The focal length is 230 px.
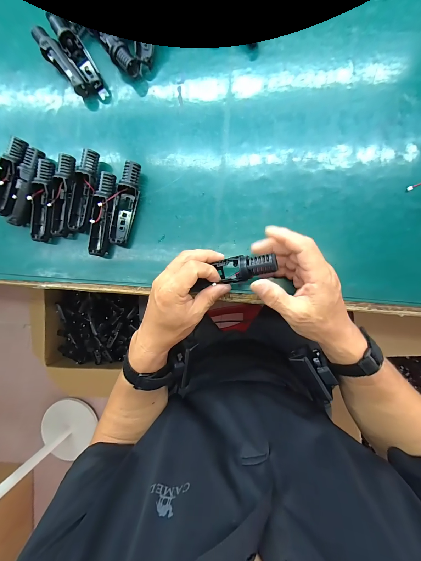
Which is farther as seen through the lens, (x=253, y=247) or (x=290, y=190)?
(x=290, y=190)

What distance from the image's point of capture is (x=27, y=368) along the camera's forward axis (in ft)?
4.857

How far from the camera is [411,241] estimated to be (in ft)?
1.024

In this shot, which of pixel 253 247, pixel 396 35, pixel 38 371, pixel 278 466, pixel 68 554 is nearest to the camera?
pixel 68 554

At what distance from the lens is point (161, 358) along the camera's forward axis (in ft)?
0.960

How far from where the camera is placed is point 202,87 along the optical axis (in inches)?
14.02

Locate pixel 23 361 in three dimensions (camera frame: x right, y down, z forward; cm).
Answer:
(-118.6, 51.7, 147.2)

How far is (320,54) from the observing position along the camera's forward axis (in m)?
0.336

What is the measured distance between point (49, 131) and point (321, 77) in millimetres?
433

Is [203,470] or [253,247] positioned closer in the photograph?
[203,470]

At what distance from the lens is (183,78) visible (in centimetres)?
36.1

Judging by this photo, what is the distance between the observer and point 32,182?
349 mm

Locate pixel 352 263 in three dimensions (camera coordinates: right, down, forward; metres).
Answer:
(0.197, -0.024, 0.321)

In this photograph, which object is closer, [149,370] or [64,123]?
[149,370]

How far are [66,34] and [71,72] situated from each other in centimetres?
7.4

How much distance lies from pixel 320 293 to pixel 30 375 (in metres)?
1.871

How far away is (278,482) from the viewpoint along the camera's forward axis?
20.0cm

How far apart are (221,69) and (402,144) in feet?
0.927

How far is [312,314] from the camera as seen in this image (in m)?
0.245

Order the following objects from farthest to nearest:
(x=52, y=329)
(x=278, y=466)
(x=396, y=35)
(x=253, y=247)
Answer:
(x=52, y=329) > (x=396, y=35) > (x=253, y=247) > (x=278, y=466)

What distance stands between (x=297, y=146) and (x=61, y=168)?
35.2cm

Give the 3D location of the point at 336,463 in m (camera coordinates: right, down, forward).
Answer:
(0.125, 0.181, 0.230)

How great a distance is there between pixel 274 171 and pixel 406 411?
34.5 centimetres
